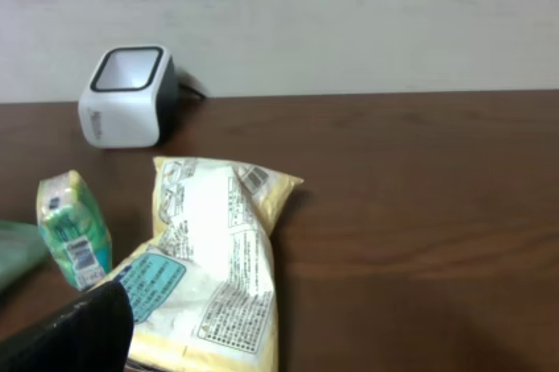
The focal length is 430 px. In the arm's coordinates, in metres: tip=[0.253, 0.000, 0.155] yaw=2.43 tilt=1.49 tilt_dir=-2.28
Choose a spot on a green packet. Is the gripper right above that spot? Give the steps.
Green packet: at (71, 226)
Spot straight below the gripper: below the picture
Offset right in the picture ≈ -0.184 m
Offset up in the picture ≈ 0.158 m
Picture right, in the arm's axes = (cos(yaw), sin(yaw)) = (cos(2.43), sin(2.43)) = (-0.757, 0.653)
Picture up, in the arm's axes = (-sin(yaw), cos(yaw)) = (-0.653, -0.757)
Move = offset right * picture right + offset up * picture up = -0.184 * (-0.757, 0.653) + 0.158 * (-0.653, -0.757) = (0.036, -0.240) m
Goal = tip + move = (0.253, 0.000) + (0.036, -0.240) = (0.289, -0.240) m
Distance to move = sqrt(0.036^2 + (-0.240)^2) = 0.243 m
Lined up (within 0.02 m)? 0.243 >= 0.02, so no
